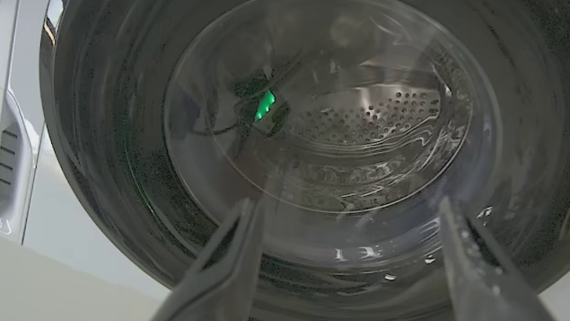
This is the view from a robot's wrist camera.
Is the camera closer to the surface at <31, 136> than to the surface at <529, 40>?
Nope
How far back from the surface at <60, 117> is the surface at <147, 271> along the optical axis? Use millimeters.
83 mm
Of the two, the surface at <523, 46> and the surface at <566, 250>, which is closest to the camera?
The surface at <523, 46>
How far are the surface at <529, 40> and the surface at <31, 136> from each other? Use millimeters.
452 mm
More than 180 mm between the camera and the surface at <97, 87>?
Yep
